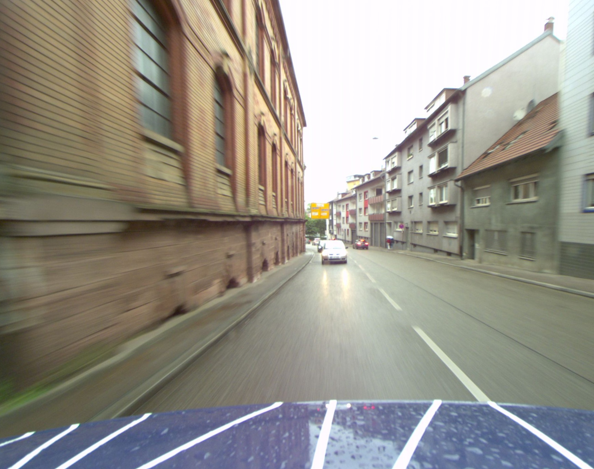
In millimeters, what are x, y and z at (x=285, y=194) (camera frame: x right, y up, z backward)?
(-573, 2482, -19821)

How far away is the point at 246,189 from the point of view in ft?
36.5

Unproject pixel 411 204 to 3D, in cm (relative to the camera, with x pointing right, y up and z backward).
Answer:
(1328, 341, -3418)

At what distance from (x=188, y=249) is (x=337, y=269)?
1160cm

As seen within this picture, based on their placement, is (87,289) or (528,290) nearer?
(87,289)

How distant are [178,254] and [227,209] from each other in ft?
10.6

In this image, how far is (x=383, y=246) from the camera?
1805 inches

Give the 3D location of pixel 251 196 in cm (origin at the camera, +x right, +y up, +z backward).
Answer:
(-153, 137, -1154)

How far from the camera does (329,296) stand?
9.33m

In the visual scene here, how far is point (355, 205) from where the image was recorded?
6492cm

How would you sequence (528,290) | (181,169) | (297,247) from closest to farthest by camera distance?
(181,169) → (528,290) → (297,247)

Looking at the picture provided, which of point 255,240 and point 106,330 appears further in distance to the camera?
point 255,240

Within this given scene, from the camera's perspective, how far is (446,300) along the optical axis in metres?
7.96

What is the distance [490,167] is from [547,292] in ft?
28.5

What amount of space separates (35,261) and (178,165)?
3920mm

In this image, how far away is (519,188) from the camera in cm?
1546

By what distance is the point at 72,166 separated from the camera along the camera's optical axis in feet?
12.7

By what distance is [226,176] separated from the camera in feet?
31.5

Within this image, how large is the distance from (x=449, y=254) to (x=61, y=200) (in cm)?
2492

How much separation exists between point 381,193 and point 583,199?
126 feet

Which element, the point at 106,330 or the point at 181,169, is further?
the point at 181,169

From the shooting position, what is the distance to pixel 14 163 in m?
3.23

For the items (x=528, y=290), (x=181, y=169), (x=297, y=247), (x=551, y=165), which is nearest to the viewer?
(x=181, y=169)
